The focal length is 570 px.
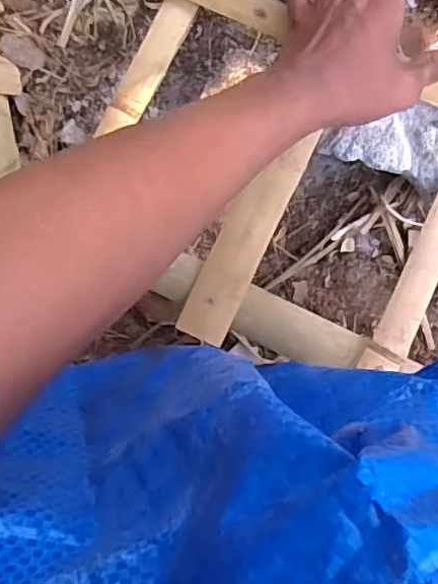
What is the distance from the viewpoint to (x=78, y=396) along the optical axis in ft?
0.955

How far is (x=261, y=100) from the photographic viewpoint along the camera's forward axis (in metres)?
0.270

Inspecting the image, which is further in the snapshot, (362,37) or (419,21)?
(419,21)

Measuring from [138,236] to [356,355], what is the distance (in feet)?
0.778

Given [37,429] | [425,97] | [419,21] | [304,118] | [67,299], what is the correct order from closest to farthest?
[67,299]
[37,429]
[304,118]
[425,97]
[419,21]

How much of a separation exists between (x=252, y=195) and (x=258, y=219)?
18 millimetres

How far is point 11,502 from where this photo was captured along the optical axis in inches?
8.09

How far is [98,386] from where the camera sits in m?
0.296

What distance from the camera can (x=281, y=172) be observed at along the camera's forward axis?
398 millimetres

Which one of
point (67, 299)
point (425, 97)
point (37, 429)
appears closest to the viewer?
point (67, 299)

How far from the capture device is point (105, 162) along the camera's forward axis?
0.204 metres

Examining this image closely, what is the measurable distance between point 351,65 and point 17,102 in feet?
0.984

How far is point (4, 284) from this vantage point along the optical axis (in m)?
0.159

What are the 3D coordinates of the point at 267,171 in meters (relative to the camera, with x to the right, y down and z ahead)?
(0.034, -0.085, 0.397)

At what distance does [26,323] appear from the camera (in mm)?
163

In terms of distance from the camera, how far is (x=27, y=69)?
479mm

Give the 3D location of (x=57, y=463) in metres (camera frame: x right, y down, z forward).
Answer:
(-0.065, 0.069, 0.244)

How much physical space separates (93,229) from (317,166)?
1.047 feet

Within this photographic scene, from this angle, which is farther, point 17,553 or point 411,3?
point 411,3

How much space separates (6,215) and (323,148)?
0.283 metres

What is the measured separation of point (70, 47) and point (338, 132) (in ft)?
0.815

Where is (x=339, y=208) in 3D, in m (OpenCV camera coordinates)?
(0.100, -0.069, 0.467)
